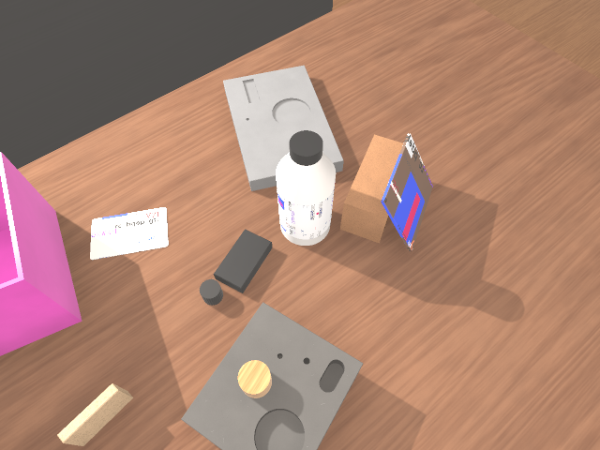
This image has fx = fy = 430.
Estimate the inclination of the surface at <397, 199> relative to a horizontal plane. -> 59 deg
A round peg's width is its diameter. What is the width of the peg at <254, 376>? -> 2.7 cm
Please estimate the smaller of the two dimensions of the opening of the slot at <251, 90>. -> 1.5 cm
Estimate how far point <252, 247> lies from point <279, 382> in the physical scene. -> 15.1 cm
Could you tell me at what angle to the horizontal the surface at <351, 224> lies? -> 90 deg
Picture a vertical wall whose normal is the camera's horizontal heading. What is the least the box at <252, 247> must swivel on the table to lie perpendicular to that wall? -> 29 deg
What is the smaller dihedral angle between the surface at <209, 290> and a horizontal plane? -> 0 deg
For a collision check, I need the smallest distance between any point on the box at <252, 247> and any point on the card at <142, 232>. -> 7.1 cm
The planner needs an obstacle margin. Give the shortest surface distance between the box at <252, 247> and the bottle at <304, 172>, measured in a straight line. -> 1.9 cm
